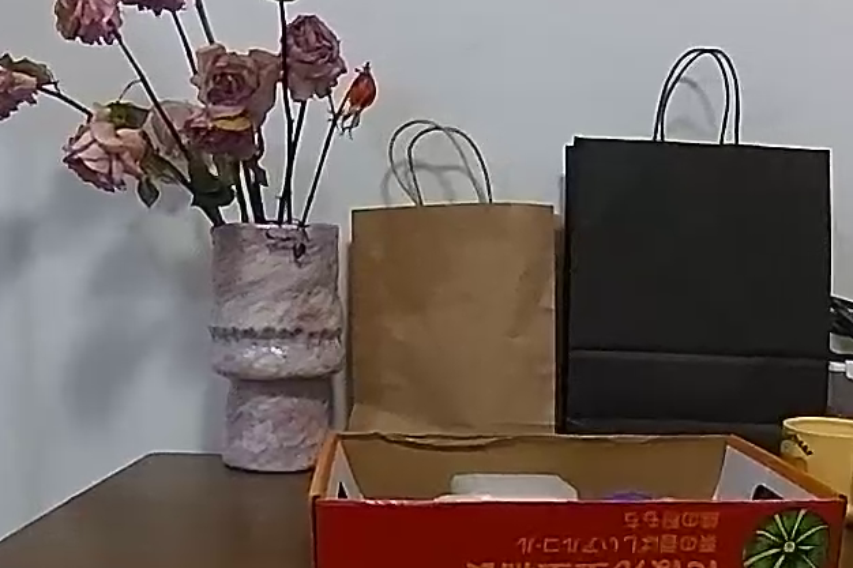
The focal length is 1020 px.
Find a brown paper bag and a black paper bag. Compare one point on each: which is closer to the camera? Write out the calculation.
Brown paper bag: pixel (454, 284), depth ~ 98.8 cm
Black paper bag: pixel (695, 252), depth ~ 89.8 cm
Compare the depths: 89.8 < 98.8
Answer: black paper bag
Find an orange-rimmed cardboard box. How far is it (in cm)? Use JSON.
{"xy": [680, 523], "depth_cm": 57.5}
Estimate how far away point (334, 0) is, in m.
1.019
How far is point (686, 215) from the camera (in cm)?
89.5
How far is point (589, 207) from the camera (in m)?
0.912
